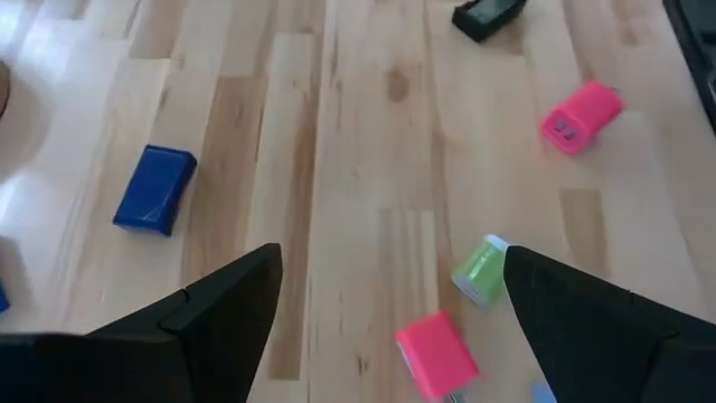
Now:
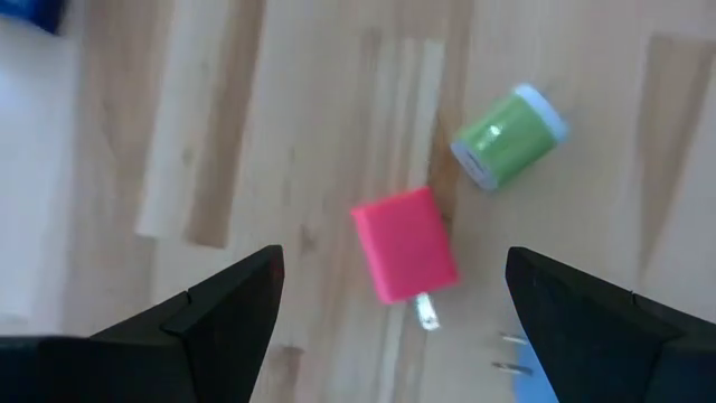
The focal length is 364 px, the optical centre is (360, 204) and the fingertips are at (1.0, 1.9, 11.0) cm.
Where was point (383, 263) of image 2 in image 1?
[425, 368]
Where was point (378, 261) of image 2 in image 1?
[422, 367]
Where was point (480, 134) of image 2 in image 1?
[470, 268]
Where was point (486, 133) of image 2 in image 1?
[474, 269]
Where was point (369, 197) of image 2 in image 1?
[401, 326]
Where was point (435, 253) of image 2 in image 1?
[460, 355]
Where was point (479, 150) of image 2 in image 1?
[471, 279]
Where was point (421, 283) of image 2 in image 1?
[454, 379]
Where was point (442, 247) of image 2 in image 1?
[463, 351]
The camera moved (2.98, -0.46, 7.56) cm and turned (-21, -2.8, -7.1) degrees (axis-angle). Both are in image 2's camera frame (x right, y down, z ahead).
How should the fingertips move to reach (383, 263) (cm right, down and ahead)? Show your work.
Same point in image 1: (425, 368)
Lens distortion: small
Without the rotation = (425, 368) rotated by (21, 2.8, 7.1) degrees = (426, 233)
Parallax in x = 426 - 383 = 43 px
Pixels from centre = 426 - 360 = 66 px
Depth = (focal length × move right - pixels from centre × move ahead) / parallax = (364 × 2.98 - 66 × 7.56) / 43 = (1084.72 - 498.96) / 43 = 585.76 / 43 = 13.6 cm
Right of the camera = (x - centre x) × depth / focal length = (383 - 360) × 13.6 / 364 = 0.9 cm
Down from the camera = (y - centre y) × depth / focal length = (263 - 204) × 13.6 / 364 = 2.2 cm
Offset = (right, down, depth) - fingertips = (0.9, 2.2, 13.6) - (1.0, 1.9, 11.0) = (-0.1, 0.3, 2.6) cm
Between the fingers? no
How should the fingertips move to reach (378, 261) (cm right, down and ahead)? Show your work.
Same point in image 1: (422, 367)
Lens distortion: small
Without the rotation = (422, 367) rotated by (21, 2.8, 7.1) degrees = (423, 232)
Parallax in x = 423 - 378 = 45 px
Pixels from centre = 423 - 360 = 63 px
Depth = (focal length × move right - pixels from centre × move ahead) / parallax = (364 × 2.98 - 63 × 7.56) / 45 = (1084.72 - 476.28) / 45 = 608.44 / 45 = 13.5 cm
Right of the camera = (x - centre x) × depth / focal length = (378 - 360) × 13.5 / 364 = 0.7 cm
Down from the camera = (y - centre y) × depth / focal length = (261 - 204) × 13.5 / 364 = 2.1 cm
Offset = (right, down, depth) - fingertips = (0.7, 2.1, 13.5) - (1.0, 1.9, 11.0) = (-0.3, 0.2, 2.5) cm
Between the fingers? no
